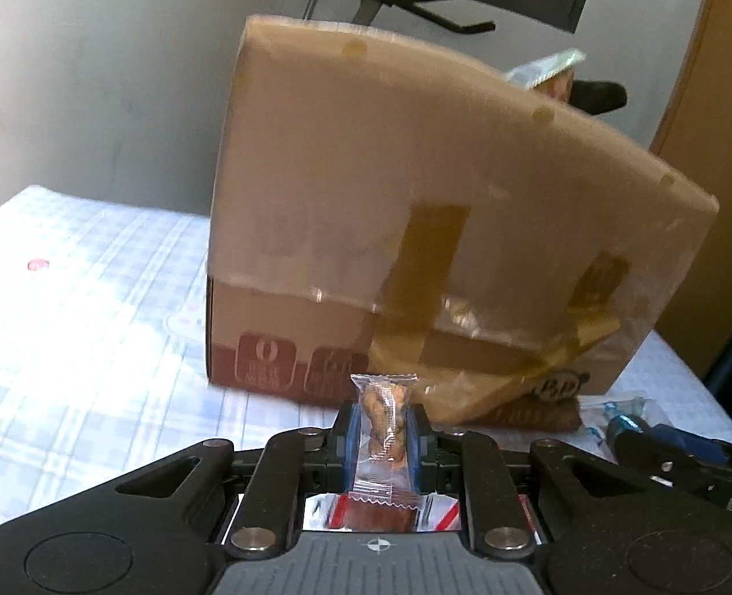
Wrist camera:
Input: Find the depth of the point at <548, 569>.
Output: 4.9 centimeters
Input: Need depth of the point at <386, 330> from the camera.
Output: 22.6 centimeters
Input: Can you tell how far the point at <238, 233> is from the camera?
Output: 19.6 centimeters
Input: Tell me: the point at <390, 298> or the point at <613, 16>, which is nearer the camera?
Output: the point at <390, 298>
Input: Is the point at <305, 402> less than 40 centimeters from the camera?
Output: yes
Input: Straight-line distance, the point at <613, 16> to the point at <305, 402>?
Output: 129.4 centimeters
Input: does the point at <467, 91> exceed 8 centimeters in distance from the camera
Output: yes
